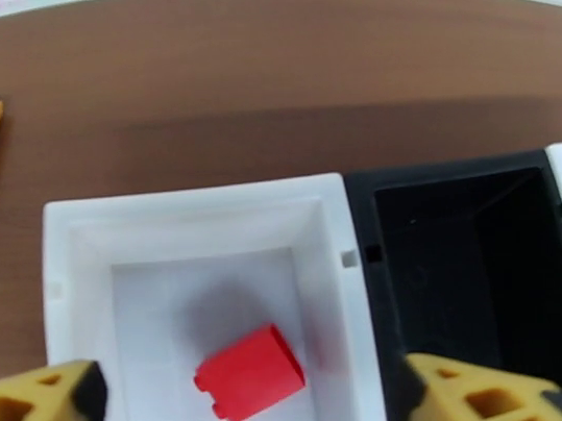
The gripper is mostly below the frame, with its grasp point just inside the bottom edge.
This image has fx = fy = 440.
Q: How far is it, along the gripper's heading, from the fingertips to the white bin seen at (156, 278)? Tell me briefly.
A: 4.6 inches or so.
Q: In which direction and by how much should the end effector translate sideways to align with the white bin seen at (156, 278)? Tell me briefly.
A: 1.8 inches left, more or less.
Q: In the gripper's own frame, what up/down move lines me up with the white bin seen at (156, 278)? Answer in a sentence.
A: Move 2.7 inches down.
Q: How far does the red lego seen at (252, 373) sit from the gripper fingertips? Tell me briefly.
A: approx 3.9 inches
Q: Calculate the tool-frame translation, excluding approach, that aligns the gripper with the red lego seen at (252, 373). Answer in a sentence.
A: Move 0.2 inches right and 3.0 inches down.
